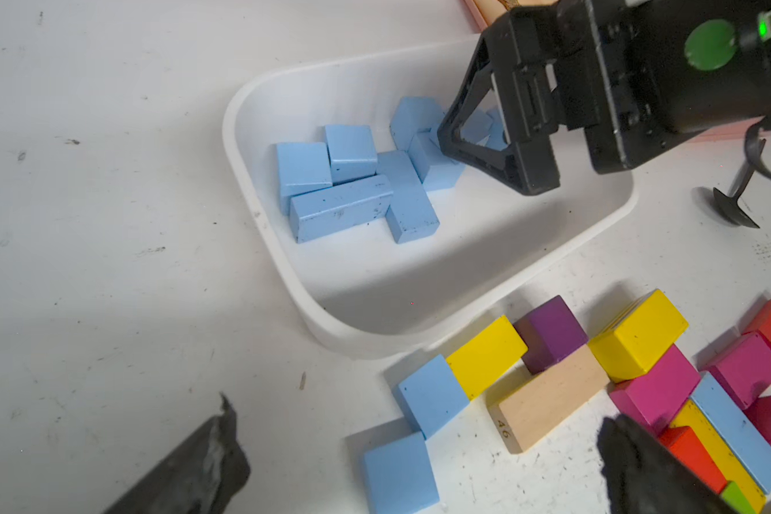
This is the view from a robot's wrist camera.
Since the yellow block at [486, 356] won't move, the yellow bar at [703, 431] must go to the left in the image to meet it.
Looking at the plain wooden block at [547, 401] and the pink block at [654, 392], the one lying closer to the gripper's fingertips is the plain wooden block.
